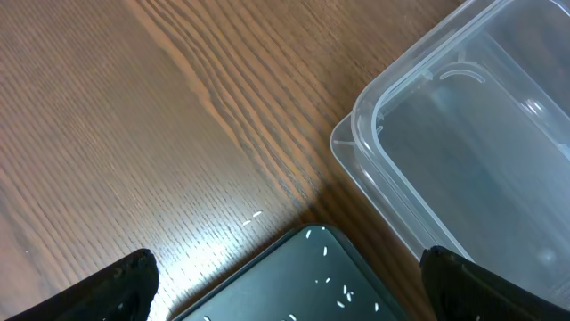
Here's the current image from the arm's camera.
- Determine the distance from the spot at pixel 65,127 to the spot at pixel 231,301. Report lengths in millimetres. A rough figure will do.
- 201 millimetres
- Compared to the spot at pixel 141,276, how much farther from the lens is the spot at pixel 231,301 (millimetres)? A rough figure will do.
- 134 millimetres
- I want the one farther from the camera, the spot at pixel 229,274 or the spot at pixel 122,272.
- The spot at pixel 229,274
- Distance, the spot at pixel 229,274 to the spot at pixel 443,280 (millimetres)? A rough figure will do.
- 183 millimetres
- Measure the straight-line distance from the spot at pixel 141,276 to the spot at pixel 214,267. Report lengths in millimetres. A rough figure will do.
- 149 millimetres
